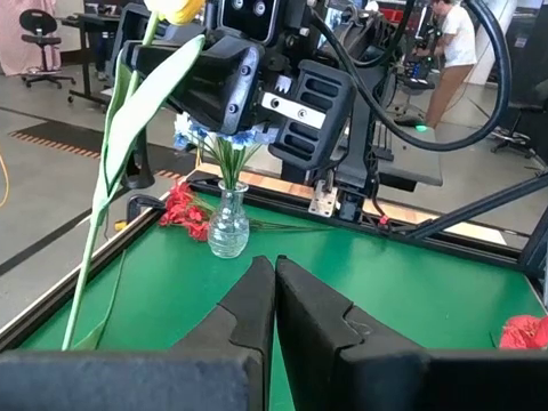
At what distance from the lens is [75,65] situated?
511.8 cm

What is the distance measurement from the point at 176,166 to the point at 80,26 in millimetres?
2291

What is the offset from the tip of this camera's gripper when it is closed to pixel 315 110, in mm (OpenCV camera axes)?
(24, -78, 117)

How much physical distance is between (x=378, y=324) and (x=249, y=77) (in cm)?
19.1

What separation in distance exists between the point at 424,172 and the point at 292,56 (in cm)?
84.5

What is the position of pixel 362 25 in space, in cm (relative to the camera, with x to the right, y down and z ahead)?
(11.1, -22.8, 47.9)

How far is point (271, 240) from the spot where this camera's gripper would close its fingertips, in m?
0.62

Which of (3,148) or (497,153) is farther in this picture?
(497,153)

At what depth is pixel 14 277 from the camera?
5.544 feet

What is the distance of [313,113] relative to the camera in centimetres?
22.6

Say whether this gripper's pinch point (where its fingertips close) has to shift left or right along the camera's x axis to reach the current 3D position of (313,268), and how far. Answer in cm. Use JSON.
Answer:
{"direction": "right", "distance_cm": 6.9}

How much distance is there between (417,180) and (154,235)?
702 millimetres

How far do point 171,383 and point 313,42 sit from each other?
0.30 m

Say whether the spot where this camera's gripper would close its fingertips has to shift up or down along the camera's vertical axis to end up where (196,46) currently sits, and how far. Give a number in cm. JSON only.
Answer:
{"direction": "up", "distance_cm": 9.5}

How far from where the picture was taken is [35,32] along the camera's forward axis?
449.2 cm

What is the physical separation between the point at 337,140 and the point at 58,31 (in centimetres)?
574.2

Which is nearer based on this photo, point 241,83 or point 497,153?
point 241,83

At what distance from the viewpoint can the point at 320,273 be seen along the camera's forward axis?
665 mm

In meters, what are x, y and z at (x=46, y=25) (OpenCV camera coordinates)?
(-2.893, -2.289, 4.442)

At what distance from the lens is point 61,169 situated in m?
2.75

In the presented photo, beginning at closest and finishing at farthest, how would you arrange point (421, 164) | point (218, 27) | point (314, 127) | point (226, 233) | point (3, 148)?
point (314, 127)
point (218, 27)
point (226, 233)
point (421, 164)
point (3, 148)

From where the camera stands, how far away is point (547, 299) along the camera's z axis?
694mm

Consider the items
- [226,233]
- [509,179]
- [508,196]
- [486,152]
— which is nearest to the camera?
[226,233]

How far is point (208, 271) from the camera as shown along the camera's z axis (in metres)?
0.62

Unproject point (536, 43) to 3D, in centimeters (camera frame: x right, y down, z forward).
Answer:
(297.0, -184.1, 447.1)

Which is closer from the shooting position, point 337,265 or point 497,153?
point 337,265

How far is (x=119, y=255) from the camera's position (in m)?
0.61
